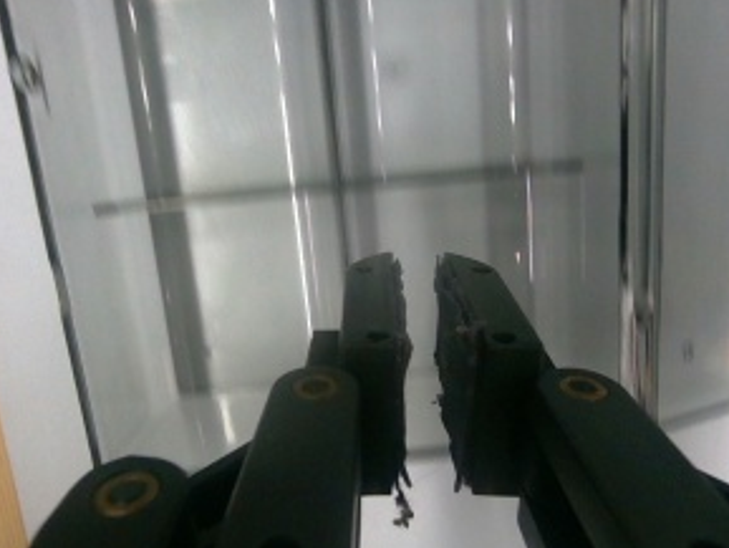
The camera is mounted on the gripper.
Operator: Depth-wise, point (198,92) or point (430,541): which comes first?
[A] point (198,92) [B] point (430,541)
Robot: A
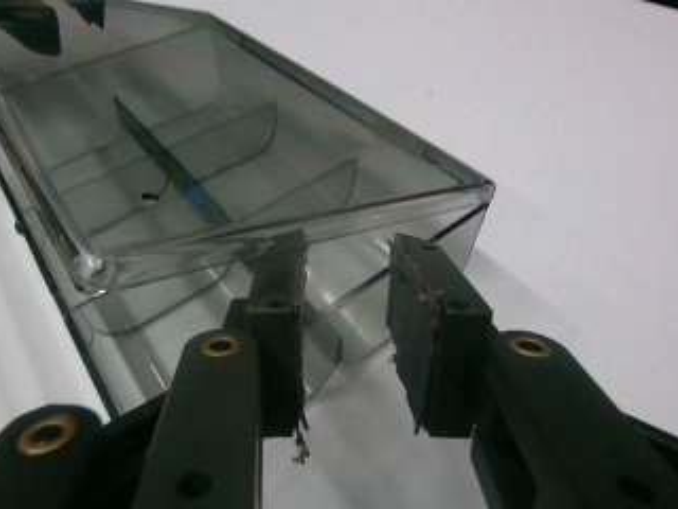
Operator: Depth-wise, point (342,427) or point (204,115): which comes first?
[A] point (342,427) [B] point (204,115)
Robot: A
